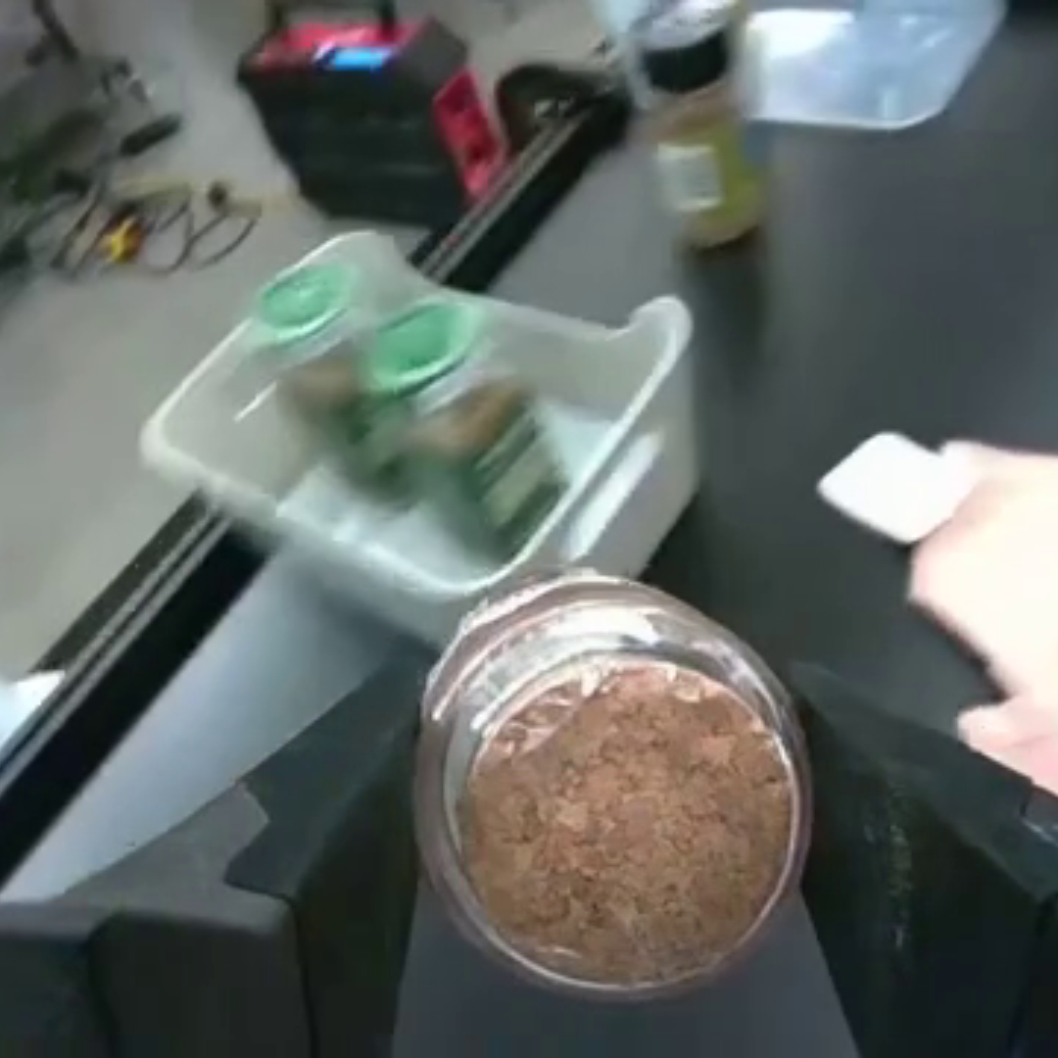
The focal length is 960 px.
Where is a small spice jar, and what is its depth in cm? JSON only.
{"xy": [312, 327], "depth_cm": 35.0}
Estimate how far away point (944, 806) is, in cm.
7.0
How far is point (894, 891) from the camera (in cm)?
7.5
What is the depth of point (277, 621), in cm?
41.8
